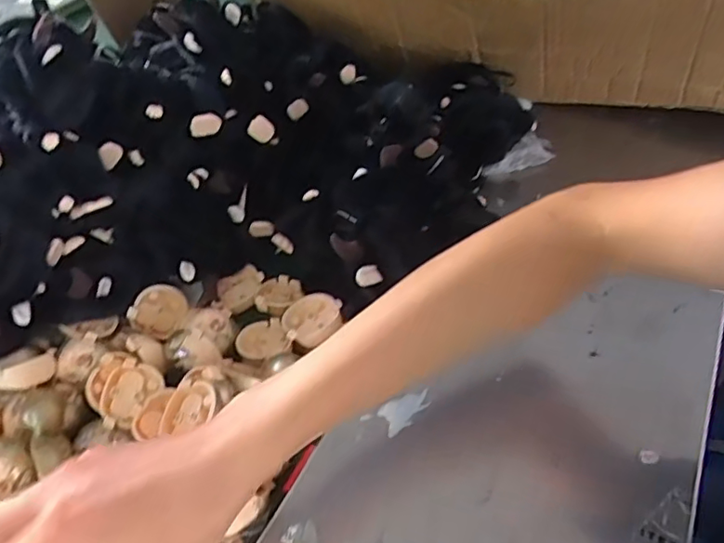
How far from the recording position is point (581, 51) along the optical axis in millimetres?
581

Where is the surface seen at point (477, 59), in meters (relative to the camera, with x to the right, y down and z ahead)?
(0.127, -0.235, 0.626)

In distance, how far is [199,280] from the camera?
1.656 feet

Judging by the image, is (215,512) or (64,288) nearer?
(215,512)

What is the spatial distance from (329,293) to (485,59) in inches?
12.98

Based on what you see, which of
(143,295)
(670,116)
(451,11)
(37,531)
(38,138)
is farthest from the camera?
(670,116)

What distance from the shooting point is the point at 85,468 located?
29.0 cm

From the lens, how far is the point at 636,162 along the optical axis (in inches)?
28.11

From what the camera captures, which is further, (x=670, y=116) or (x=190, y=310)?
(x=670, y=116)

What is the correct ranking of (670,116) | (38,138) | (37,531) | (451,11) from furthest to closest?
(670,116)
(451,11)
(38,138)
(37,531)

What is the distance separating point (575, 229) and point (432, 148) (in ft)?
0.916

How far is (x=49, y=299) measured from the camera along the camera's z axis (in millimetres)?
451

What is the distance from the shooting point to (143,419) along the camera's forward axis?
406 millimetres

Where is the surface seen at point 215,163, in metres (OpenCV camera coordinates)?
(-0.133, -0.098, 0.511)

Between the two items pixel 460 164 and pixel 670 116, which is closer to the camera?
pixel 460 164

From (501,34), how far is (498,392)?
0.365 meters

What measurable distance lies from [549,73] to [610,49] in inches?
2.70

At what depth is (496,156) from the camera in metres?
0.575

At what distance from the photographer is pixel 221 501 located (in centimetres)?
29.5

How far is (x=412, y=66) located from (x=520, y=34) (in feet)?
0.422

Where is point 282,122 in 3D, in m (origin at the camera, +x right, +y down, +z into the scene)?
(-0.077, -0.144, 0.546)

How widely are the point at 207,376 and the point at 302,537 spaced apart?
0.426 ft

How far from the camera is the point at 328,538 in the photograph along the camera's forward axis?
361 millimetres
